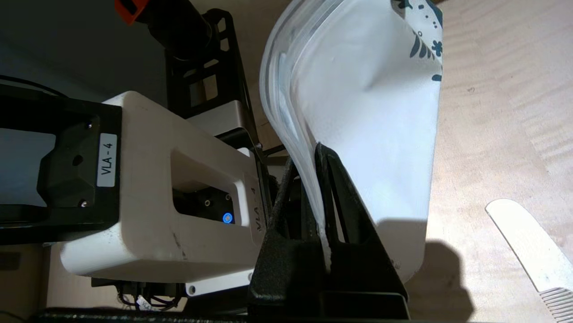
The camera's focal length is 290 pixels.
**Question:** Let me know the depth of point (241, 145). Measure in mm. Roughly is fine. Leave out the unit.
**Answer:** 462

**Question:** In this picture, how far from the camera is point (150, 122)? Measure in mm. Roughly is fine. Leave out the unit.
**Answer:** 245

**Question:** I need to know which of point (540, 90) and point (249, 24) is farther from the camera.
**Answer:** point (249, 24)

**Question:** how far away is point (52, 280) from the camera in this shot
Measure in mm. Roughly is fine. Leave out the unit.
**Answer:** 1560

